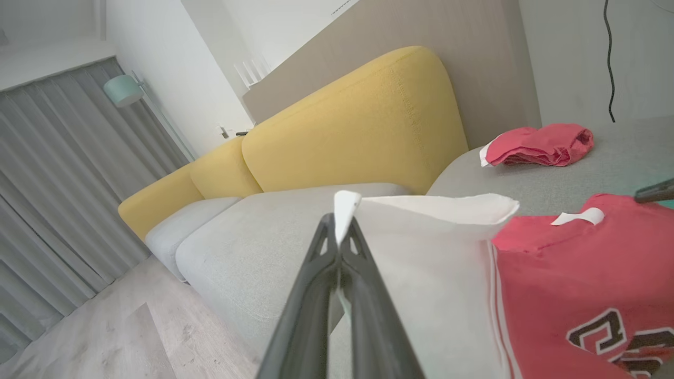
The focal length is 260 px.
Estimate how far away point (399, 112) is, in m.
0.711
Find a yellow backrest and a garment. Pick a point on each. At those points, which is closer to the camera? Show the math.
Yellow backrest: at (373, 130), depth ≈ 78.8 cm
Garment: at (555, 145), depth ≈ 43.2 cm
Comparison: 43.2 < 78.8
Closer to the camera: garment
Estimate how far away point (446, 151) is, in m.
0.791
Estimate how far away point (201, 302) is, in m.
1.374
